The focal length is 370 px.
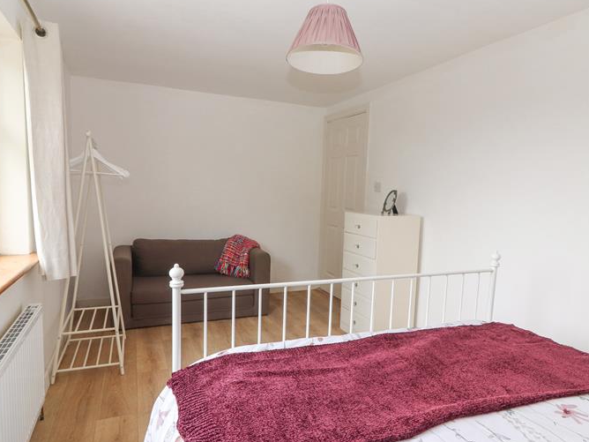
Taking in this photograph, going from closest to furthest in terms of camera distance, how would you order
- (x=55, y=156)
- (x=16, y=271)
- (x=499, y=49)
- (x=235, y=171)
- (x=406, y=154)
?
1. (x=16, y=271)
2. (x=55, y=156)
3. (x=499, y=49)
4. (x=406, y=154)
5. (x=235, y=171)

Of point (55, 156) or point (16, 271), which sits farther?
point (55, 156)

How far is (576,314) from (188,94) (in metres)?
3.83

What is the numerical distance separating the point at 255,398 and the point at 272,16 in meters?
2.00

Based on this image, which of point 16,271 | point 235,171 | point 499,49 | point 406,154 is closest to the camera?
point 16,271

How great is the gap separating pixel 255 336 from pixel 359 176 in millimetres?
1997

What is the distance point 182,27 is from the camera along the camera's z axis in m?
2.35

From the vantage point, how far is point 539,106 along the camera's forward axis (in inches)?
88.1

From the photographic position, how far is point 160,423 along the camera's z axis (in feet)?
4.29

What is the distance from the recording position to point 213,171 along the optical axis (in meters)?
4.21

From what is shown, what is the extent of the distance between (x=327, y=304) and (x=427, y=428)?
3.11 meters

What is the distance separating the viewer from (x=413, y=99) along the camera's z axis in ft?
10.7

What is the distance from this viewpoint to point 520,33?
2315 millimetres

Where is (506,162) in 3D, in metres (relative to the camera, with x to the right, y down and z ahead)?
(1.41, -0.39, 2.45)

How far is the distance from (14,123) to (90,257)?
2.15m

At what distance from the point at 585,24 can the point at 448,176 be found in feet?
4.05

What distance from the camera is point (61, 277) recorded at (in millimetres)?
2054

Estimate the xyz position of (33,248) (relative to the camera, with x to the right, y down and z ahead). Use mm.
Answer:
(-1417, 147, 2042)

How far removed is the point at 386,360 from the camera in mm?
1503

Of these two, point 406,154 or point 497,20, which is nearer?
point 497,20

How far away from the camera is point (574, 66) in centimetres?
205

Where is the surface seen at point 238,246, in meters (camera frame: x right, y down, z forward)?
(-0.59, 0.27, 3.93)

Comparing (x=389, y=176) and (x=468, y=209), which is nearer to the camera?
(x=468, y=209)
